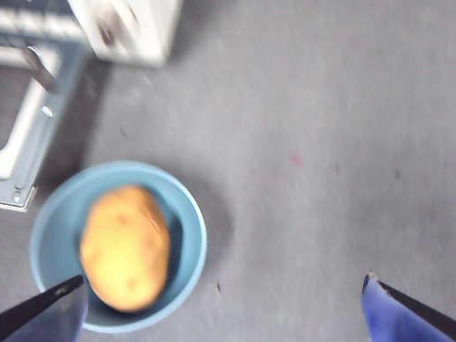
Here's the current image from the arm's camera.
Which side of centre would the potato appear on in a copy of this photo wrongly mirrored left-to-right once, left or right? Right.
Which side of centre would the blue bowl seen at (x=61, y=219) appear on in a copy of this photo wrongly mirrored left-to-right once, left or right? Right.
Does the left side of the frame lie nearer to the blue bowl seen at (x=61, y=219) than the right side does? Yes.
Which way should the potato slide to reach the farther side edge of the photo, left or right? Right.
